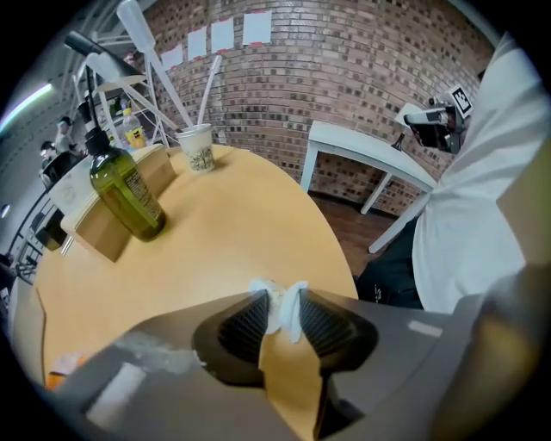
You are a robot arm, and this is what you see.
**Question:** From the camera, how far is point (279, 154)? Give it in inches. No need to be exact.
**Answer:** I'd estimate 46 inches.

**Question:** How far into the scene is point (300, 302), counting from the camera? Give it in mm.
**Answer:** That's 101 millimeters.

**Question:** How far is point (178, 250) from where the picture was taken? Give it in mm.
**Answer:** 143 millimeters.

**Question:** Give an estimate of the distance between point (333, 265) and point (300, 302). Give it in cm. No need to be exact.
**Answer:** It's about 7 centimeters.

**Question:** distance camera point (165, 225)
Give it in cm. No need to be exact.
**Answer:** It's roughly 16 centimeters from the lens.

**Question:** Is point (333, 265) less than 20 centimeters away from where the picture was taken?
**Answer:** yep

